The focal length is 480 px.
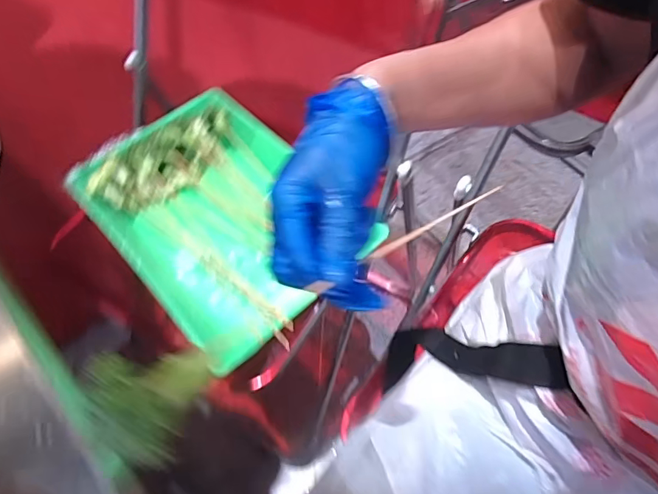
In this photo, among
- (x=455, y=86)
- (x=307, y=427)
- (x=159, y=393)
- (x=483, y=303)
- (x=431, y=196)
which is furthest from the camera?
(x=431, y=196)

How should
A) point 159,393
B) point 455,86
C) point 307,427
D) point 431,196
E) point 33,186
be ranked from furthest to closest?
point 431,196 → point 307,427 → point 33,186 → point 455,86 → point 159,393

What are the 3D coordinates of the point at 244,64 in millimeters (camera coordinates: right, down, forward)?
(-162, -351, 919)

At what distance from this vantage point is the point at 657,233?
188mm

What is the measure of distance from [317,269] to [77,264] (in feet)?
1.807

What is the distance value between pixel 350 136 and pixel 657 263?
154mm

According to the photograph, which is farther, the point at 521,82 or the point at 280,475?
the point at 280,475

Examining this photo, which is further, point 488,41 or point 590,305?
point 488,41

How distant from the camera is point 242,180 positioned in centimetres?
70.5

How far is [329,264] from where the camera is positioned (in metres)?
0.255

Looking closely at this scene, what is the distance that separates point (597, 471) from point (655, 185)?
8.65 inches

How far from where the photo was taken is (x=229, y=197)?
0.691 meters

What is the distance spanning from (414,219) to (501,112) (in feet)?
2.800

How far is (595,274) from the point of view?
0.233m

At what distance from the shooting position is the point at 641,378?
224 mm

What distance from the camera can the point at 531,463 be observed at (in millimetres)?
375

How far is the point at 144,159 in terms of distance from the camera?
0.671m

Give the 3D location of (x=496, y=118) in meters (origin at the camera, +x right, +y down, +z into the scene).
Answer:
(0.118, -0.090, 0.337)

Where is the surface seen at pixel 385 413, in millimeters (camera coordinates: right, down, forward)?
(51, 150, 432)

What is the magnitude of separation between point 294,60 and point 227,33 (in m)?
0.152

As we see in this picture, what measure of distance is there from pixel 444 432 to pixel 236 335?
0.891 feet

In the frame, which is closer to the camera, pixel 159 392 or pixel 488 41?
pixel 159 392

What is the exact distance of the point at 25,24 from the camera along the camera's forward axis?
2.006ft
